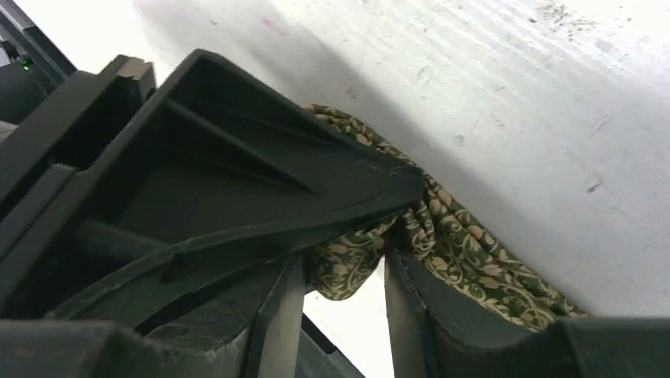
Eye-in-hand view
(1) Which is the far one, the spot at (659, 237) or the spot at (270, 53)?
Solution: The spot at (270, 53)
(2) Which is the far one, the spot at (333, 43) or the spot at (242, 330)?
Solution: The spot at (333, 43)
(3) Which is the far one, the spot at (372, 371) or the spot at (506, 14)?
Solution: The spot at (372, 371)
